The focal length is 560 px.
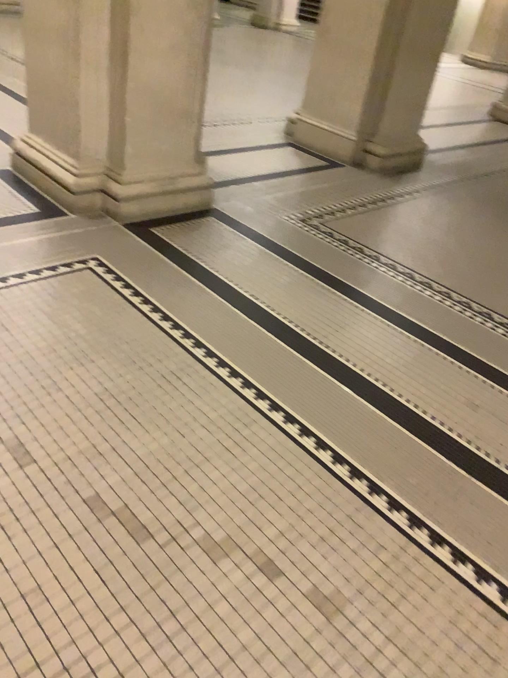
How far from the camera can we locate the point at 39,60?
3.28 meters

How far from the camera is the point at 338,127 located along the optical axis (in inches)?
196

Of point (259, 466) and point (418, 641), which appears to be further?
point (259, 466)

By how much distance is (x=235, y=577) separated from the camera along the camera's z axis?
1537 millimetres

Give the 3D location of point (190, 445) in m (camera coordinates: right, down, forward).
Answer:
(-0.21, 0.39, 1.92)

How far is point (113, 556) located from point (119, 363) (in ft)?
2.84

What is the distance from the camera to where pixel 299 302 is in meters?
2.86

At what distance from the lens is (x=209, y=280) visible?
9.50 feet

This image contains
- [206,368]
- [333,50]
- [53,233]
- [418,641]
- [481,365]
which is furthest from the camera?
[333,50]

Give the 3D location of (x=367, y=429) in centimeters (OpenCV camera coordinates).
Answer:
(43, 37, 212)

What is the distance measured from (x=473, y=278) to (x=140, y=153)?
2.13 m

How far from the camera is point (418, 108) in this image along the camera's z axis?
16.1 ft

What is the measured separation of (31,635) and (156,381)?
1006 millimetres

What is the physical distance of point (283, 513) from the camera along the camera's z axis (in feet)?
5.72

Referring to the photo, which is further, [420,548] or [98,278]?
[98,278]

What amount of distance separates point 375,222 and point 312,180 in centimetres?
83

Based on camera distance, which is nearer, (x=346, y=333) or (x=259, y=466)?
(x=259, y=466)

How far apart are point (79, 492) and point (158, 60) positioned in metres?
2.39

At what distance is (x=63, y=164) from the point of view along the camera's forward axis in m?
3.40

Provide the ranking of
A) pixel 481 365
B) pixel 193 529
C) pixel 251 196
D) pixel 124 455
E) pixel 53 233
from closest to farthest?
pixel 193 529 → pixel 124 455 → pixel 481 365 → pixel 53 233 → pixel 251 196

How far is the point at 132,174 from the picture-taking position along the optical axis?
3291 mm

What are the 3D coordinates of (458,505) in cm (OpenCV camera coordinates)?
(68, 58, 187)

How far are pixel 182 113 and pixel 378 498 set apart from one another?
2514 mm
